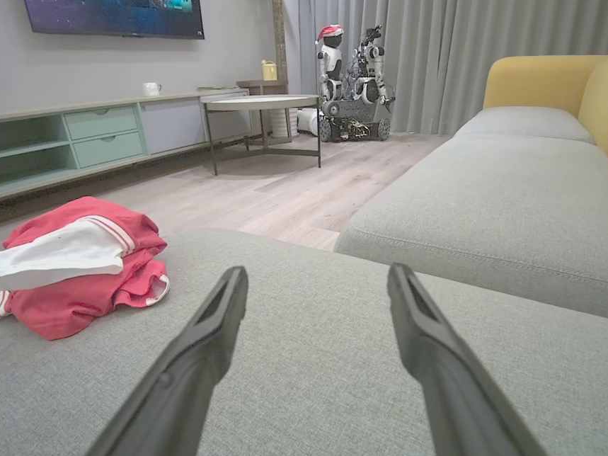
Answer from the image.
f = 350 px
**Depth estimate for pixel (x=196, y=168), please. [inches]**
Approximately 102.4 in.

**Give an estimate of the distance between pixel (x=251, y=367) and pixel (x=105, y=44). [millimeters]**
Approximately 2655 mm.

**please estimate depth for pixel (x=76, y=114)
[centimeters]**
Approximately 188.6 cm.

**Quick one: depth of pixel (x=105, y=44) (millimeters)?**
Approximately 2274 mm.

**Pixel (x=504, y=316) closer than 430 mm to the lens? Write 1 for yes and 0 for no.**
1

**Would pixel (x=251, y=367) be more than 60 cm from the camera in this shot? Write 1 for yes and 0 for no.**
0

